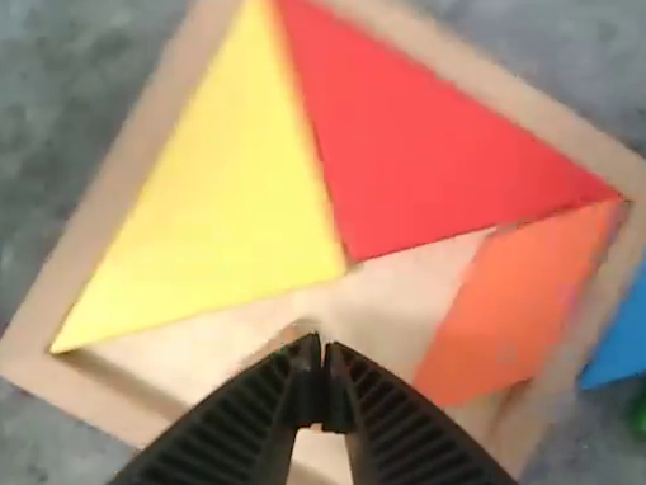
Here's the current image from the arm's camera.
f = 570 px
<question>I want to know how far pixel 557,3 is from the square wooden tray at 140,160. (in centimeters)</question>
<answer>10.9 cm.</answer>
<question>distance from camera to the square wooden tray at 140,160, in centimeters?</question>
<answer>13.3 cm.</answer>
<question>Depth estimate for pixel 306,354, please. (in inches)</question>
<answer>4.4 in.</answer>
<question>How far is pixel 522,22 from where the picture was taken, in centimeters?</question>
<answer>14.4 cm.</answer>
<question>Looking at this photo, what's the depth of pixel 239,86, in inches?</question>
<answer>5.2 in.</answer>
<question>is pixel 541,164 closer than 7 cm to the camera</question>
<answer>Nope.</answer>
